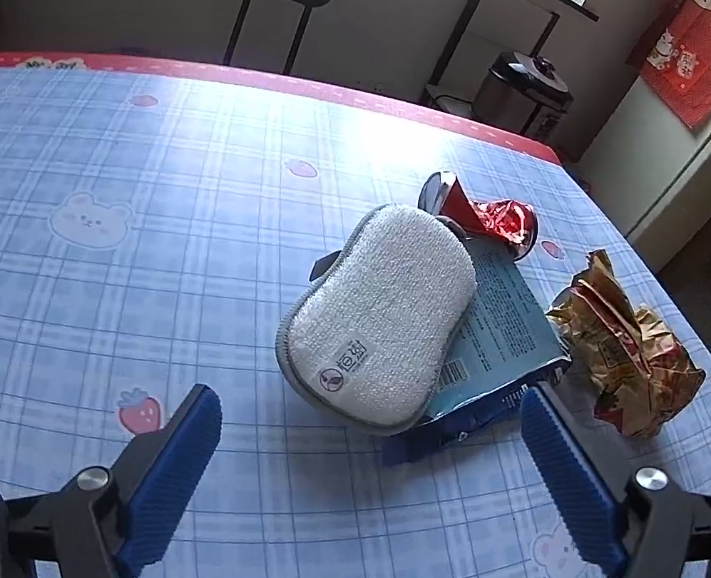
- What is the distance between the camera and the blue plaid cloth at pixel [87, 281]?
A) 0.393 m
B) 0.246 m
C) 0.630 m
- B
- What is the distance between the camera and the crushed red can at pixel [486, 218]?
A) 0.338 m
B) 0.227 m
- A
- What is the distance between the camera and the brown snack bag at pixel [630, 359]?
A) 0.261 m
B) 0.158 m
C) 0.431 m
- A
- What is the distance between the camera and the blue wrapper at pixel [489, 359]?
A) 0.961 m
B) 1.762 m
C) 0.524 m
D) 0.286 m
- D
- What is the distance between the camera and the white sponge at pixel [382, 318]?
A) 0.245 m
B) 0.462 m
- A
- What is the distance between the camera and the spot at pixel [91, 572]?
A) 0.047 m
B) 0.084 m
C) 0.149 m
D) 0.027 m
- A
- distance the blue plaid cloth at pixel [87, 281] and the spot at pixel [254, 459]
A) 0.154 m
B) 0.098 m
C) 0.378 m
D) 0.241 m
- A
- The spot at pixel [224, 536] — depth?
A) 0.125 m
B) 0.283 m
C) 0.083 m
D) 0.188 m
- D
